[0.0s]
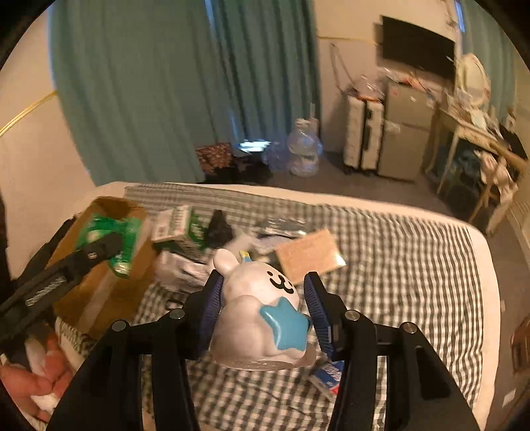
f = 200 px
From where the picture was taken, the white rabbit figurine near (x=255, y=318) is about 9 centimeters away.
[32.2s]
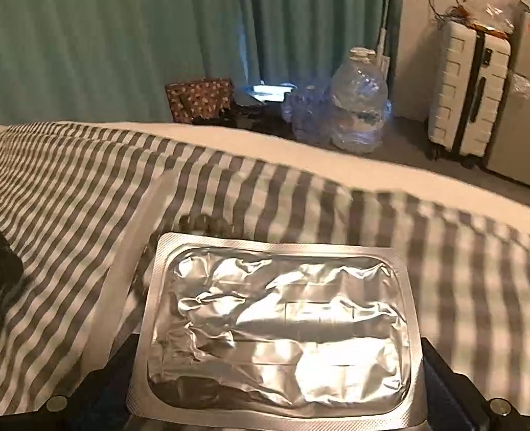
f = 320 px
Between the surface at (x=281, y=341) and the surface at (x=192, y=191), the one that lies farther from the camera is the surface at (x=192, y=191).
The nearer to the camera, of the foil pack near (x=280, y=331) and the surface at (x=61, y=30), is the foil pack near (x=280, y=331).
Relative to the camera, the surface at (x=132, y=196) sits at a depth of 24 centimeters.
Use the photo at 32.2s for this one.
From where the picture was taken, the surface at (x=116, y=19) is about 91 centimeters away.
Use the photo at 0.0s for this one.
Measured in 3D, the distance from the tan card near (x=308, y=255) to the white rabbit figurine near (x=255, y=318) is 25 centimeters.
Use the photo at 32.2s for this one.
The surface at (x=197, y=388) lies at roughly 9 centimeters from the camera.
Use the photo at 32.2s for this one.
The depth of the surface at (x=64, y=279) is 19 centimeters.
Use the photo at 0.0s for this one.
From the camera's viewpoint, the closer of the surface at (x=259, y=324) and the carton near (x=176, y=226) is the surface at (x=259, y=324).
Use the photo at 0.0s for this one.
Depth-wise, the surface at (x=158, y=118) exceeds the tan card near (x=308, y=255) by 70 centimeters.
